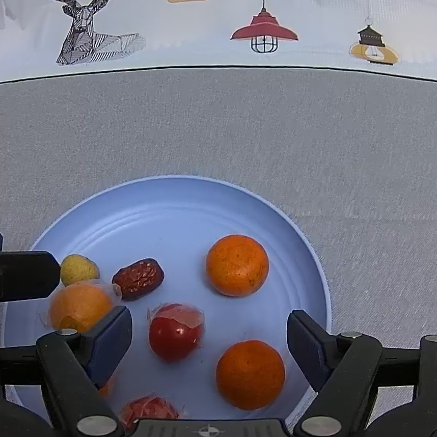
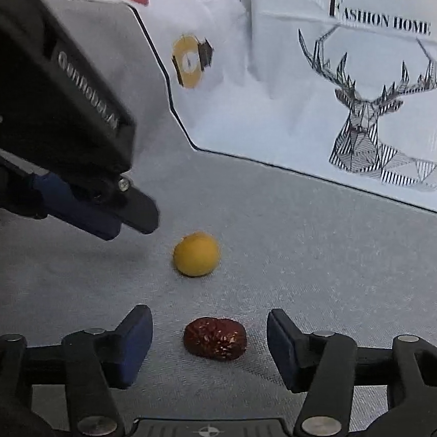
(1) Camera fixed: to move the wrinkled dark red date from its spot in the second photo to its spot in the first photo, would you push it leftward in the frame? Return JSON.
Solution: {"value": "yes"}
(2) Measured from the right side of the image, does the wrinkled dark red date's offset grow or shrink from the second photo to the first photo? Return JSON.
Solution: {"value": "grow"}
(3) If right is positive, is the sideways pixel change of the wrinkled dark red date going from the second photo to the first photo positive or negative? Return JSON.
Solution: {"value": "negative"}
